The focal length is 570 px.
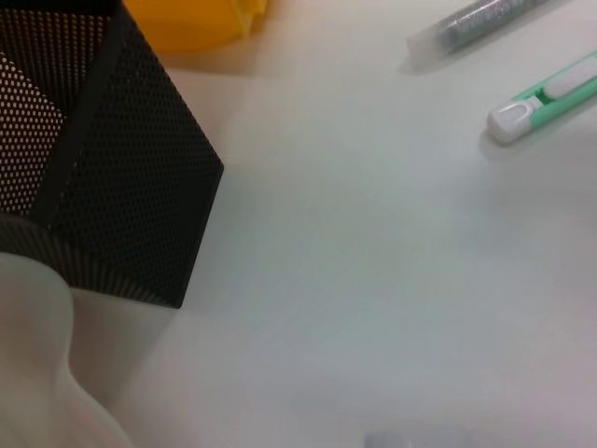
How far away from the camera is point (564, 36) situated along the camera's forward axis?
263 millimetres

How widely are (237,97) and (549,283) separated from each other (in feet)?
0.541

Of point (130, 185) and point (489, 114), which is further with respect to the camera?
point (489, 114)

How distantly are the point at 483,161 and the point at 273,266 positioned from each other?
0.333 feet

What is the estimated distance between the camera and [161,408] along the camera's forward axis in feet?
0.762

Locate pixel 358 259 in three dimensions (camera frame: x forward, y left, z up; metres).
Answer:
(0.241, -0.028, -0.014)

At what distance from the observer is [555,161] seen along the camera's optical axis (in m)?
0.242

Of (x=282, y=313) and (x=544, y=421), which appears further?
(x=282, y=313)

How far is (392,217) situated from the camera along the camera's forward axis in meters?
0.245

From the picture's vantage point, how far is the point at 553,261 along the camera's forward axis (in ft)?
0.743

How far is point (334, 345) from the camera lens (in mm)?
229

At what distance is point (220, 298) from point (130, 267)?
56 millimetres

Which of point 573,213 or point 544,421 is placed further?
point 573,213

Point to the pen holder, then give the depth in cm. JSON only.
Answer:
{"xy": [103, 168], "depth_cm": 17.2}

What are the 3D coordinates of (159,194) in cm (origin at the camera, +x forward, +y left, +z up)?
(20.9, 4.9, 1.2)

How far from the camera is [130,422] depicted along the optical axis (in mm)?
233

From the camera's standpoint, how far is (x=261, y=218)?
25.6cm

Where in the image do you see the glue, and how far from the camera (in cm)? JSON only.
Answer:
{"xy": [477, 23], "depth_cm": 26.0}

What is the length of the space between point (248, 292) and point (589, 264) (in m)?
0.137
